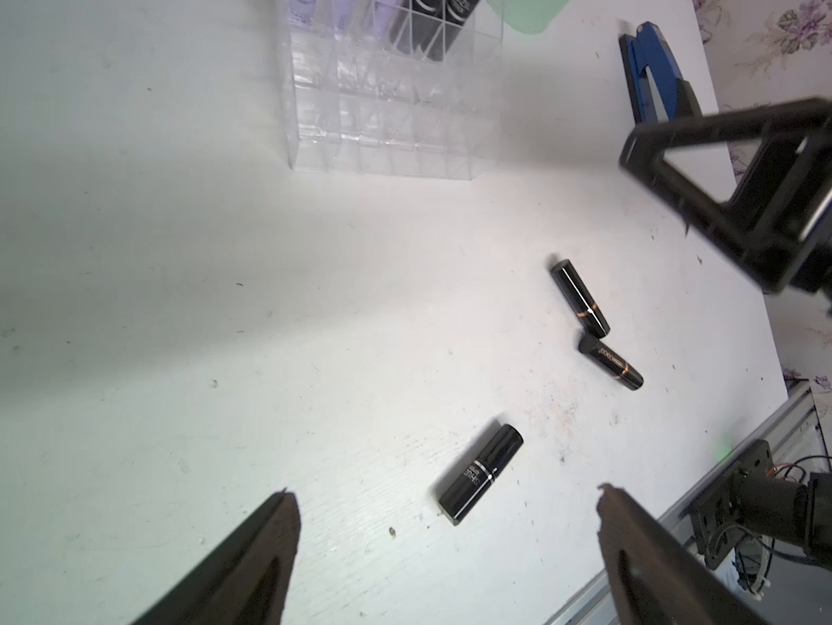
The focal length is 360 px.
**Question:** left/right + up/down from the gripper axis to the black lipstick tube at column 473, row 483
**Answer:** The gripper should go 0.6 inches right and 5.2 inches down.

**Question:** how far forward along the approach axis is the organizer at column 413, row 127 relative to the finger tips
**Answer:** Approximately 9.9 inches.

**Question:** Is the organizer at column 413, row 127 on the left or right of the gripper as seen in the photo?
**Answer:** I'm going with left.

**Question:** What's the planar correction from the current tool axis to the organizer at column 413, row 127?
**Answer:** Aligning the claw with the organizer at column 413, row 127 in the gripper frame takes 1.2 inches left and 3.1 inches up.

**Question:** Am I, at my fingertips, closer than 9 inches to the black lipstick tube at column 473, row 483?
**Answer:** yes

